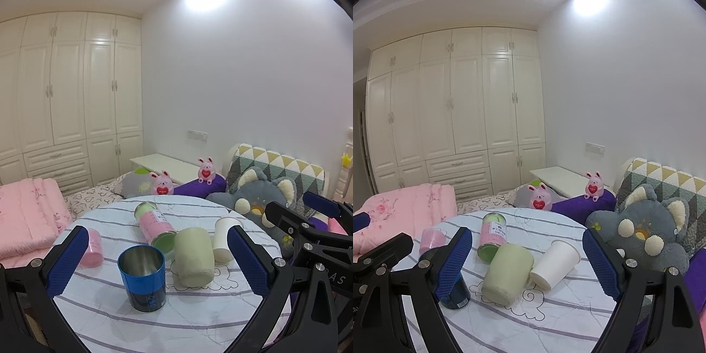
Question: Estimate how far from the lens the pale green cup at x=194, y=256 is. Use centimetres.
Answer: 26.9 cm

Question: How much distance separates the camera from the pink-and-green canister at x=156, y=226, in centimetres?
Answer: 34.6 cm

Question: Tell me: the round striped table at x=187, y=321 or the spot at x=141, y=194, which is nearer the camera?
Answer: The round striped table at x=187, y=321

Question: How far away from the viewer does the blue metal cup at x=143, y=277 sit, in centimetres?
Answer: 17.9 cm

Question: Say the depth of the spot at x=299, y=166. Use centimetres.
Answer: 83.0 cm

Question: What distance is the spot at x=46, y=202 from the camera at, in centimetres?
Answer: 84.1 cm

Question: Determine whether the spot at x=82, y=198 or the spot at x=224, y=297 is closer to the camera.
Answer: The spot at x=224, y=297

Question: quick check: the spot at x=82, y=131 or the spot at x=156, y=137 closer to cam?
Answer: The spot at x=82, y=131

